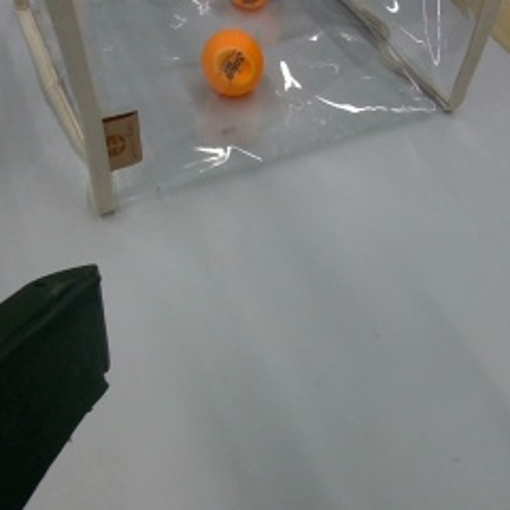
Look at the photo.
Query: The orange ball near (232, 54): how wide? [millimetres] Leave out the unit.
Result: 38
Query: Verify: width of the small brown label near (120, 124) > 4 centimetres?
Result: Nope
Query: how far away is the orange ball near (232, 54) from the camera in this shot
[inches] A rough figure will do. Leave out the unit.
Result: 11
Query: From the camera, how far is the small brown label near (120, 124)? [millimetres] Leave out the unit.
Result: 211
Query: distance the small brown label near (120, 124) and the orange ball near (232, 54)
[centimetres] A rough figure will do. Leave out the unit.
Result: 11
